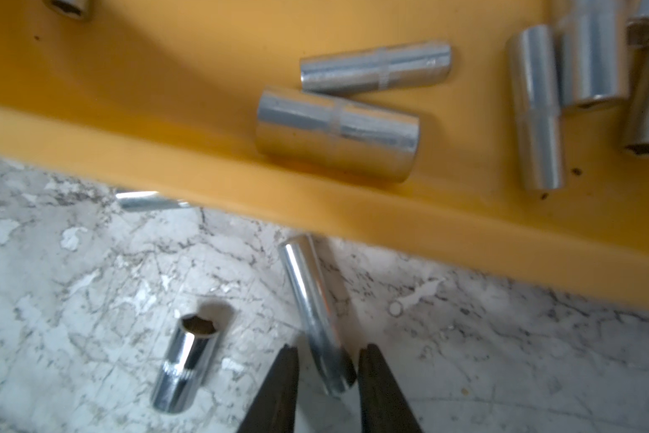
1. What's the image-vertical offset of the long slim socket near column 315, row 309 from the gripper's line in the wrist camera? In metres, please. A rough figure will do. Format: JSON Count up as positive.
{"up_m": 0.02}
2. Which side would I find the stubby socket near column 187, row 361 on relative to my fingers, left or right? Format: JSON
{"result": "left"}
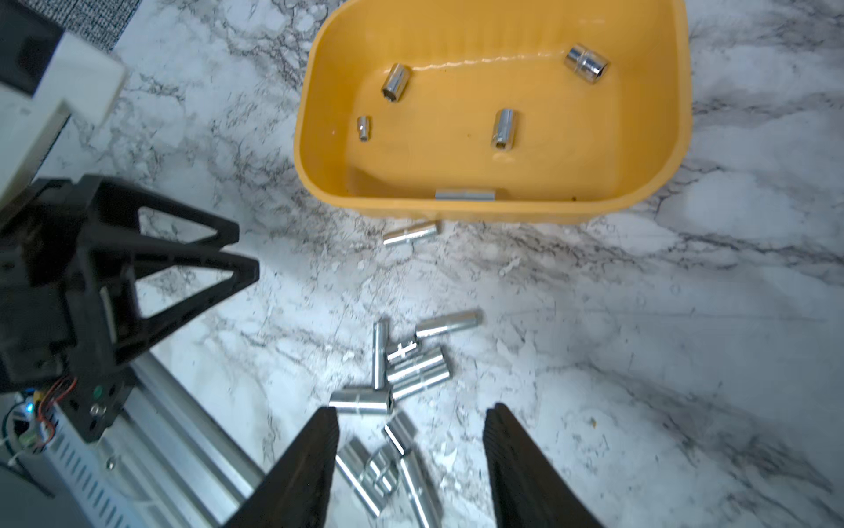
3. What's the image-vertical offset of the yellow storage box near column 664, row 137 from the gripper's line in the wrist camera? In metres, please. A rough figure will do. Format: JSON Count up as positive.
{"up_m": 0.07}
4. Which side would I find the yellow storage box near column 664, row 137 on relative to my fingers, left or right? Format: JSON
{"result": "right"}
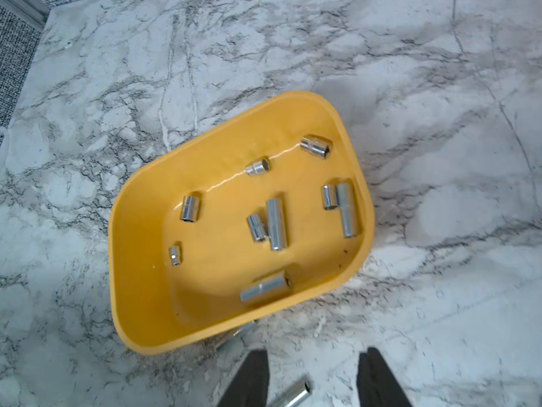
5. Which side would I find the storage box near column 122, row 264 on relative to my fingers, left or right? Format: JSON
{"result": "left"}
